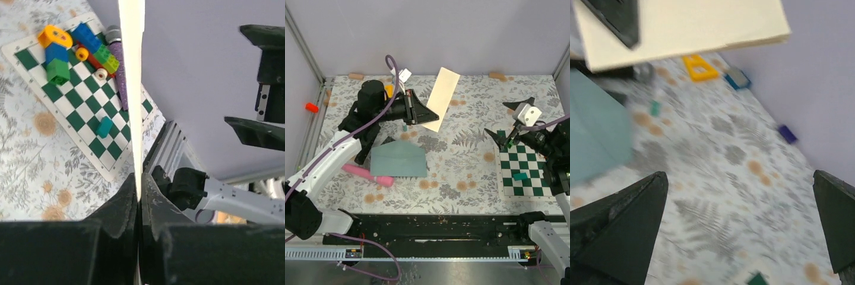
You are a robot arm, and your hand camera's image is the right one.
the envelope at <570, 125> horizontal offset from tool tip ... 310 millimeters left.
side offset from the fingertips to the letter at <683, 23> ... 52 millimeters left.
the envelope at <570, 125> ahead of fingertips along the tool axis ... 243 millimeters.
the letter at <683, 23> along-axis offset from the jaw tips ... 152 millimeters.
